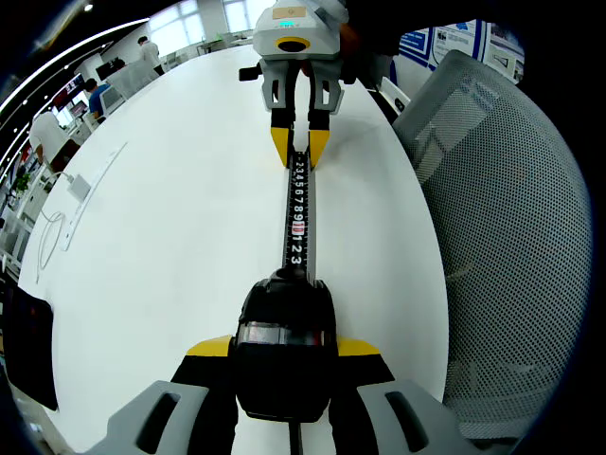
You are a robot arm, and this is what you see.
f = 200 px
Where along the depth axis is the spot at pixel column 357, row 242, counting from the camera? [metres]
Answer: 0.180 metres or so.
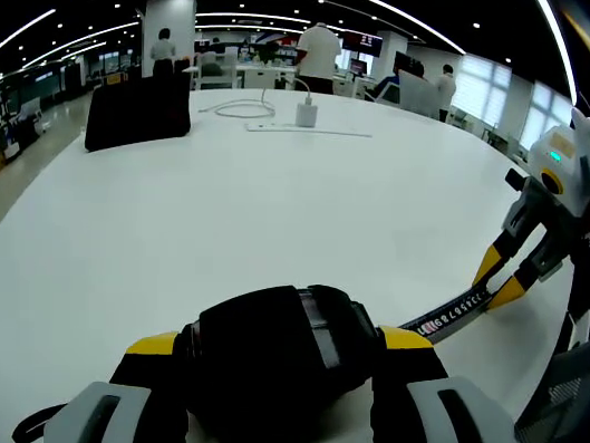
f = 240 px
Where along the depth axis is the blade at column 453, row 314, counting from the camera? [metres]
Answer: 0.157 metres or so.
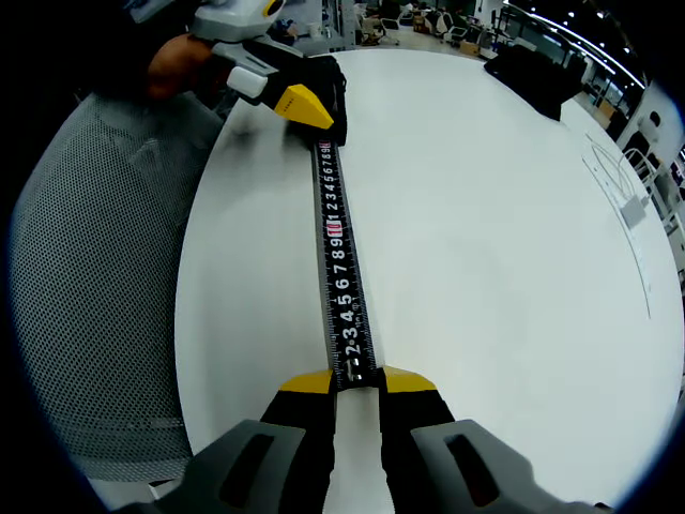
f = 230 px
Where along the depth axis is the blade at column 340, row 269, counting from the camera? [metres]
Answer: 0.138 metres or so.
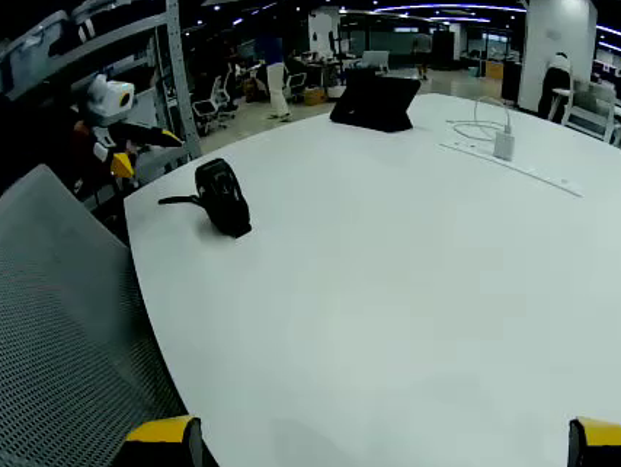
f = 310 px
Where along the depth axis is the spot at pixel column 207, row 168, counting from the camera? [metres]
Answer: 0.384 metres or so.
